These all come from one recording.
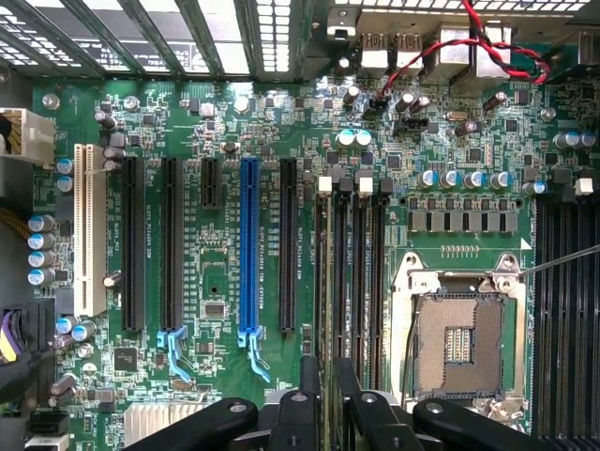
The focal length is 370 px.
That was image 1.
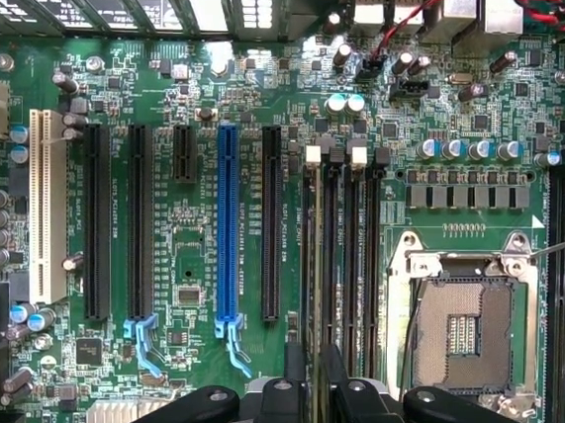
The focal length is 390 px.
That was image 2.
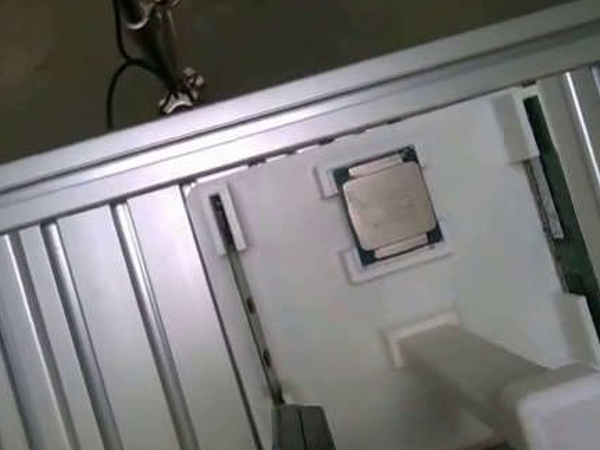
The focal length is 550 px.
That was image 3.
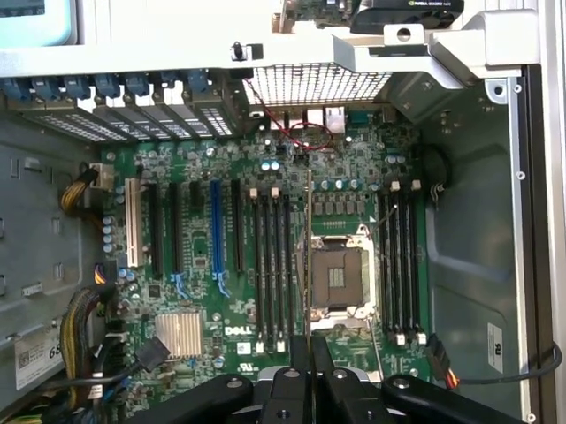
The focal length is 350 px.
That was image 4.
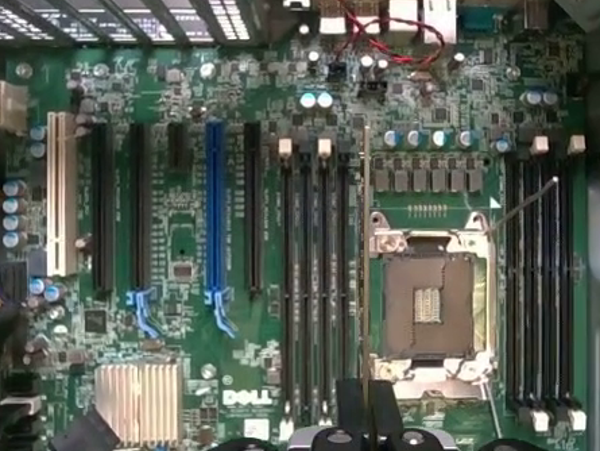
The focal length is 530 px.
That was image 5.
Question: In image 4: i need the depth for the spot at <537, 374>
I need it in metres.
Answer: Approximately 0.191m.

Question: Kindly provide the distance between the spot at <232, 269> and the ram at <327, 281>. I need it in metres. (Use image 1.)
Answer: 0.052m or so.

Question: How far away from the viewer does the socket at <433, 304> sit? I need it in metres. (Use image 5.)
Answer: Around 0.295m.

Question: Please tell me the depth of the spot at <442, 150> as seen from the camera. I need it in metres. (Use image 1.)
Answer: It's about 0.204m away.

